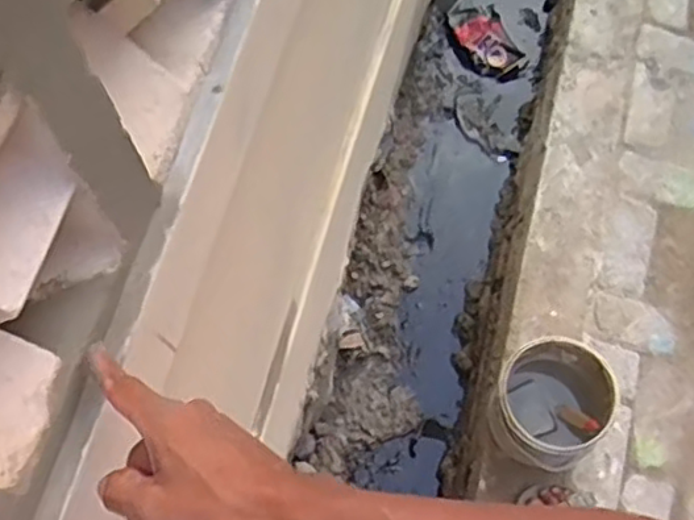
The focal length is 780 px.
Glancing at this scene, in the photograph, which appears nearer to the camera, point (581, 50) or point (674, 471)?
point (674, 471)

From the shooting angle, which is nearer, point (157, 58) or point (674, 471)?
point (157, 58)

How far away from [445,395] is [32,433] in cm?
125.4

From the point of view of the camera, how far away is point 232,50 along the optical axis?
22.80 inches

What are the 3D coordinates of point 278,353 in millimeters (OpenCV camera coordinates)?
(-90, 125, 1042)

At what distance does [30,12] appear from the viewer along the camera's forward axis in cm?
34.1

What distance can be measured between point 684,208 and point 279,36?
1.03 meters

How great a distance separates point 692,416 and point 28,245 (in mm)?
1198

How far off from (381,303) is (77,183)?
1.29 m

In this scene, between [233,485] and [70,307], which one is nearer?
[233,485]

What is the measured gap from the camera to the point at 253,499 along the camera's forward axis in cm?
39.0

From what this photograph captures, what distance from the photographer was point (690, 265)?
55.10 inches

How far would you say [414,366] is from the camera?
1.66m

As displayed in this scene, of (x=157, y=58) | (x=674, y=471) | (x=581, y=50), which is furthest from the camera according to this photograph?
(x=581, y=50)

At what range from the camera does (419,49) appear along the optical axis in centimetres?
191.4

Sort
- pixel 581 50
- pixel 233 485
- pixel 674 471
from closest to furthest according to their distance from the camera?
pixel 233 485, pixel 674 471, pixel 581 50

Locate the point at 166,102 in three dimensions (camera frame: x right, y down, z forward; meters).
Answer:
(-0.119, -0.104, 0.531)

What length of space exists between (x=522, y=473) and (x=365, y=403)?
17.52 inches

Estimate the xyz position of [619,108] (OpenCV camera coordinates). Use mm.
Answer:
(536, -297, 1522)

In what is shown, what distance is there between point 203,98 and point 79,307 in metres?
0.17

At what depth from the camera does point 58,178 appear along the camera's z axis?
1.359 feet

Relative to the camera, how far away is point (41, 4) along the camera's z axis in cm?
34.6

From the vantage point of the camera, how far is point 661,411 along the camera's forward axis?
1303 millimetres
